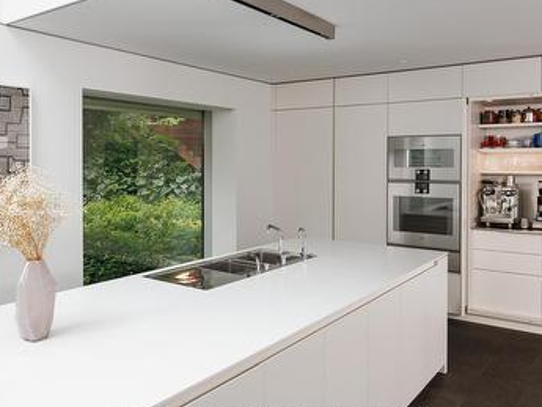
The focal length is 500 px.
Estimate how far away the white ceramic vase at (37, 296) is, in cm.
172.9
